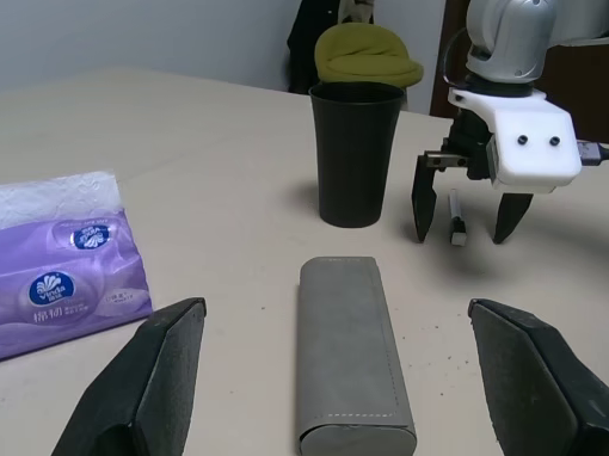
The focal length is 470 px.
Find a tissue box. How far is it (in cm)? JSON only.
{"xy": [22, 288], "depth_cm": 27.8}
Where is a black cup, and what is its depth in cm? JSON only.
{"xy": [356, 112], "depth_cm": 36.9}
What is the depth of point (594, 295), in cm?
35.1
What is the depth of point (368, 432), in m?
0.227
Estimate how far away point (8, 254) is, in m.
0.282
